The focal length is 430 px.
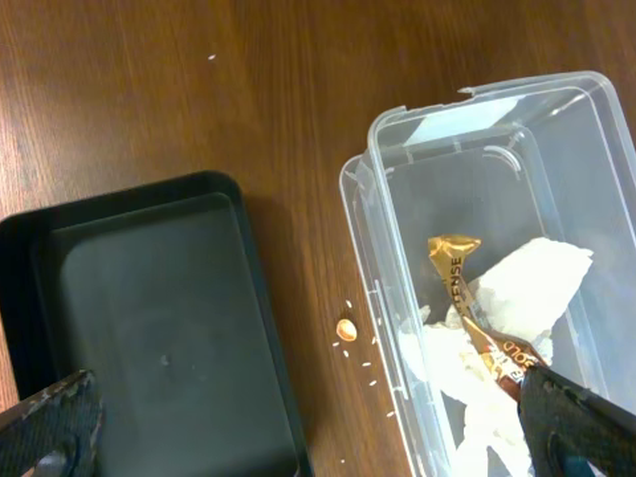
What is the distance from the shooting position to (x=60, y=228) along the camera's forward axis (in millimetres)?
346

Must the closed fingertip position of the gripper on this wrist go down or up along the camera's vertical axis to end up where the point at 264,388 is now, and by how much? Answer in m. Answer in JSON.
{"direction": "down", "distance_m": 0.091}

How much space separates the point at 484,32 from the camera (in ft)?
1.382

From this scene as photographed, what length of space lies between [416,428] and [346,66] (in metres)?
0.329

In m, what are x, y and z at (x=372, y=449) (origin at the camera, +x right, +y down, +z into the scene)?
(0.047, 0.180, 0.365)

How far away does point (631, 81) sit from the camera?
437 mm

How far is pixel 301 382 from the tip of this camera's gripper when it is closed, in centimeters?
28.2

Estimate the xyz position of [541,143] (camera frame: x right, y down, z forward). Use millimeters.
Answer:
(203, -86, 390)

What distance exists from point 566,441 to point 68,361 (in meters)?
0.362

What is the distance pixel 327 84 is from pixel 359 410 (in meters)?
0.290

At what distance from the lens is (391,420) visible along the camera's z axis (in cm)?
37.0

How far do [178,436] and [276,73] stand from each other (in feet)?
1.053

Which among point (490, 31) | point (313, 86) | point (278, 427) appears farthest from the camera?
point (490, 31)

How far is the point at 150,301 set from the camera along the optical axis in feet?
1.154

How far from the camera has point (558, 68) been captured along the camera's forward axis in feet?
1.403

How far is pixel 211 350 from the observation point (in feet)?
1.162

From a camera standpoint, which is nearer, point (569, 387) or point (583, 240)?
point (569, 387)

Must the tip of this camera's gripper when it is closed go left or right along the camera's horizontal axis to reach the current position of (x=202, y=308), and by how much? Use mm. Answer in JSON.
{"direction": "left", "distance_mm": 95}

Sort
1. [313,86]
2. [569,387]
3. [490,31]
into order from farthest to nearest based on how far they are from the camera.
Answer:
[490,31] > [313,86] > [569,387]

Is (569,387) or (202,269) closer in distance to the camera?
(569,387)

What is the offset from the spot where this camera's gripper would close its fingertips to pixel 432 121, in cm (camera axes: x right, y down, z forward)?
(8.6, -12.1, 22.4)

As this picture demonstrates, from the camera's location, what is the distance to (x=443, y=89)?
0.409m

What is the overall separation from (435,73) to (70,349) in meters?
0.401

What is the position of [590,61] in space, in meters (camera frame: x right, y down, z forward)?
(0.275, -0.179, 0.433)

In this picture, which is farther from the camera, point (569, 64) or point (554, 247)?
point (569, 64)

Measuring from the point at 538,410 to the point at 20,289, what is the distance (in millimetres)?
367

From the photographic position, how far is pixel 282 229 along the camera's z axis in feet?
1.228
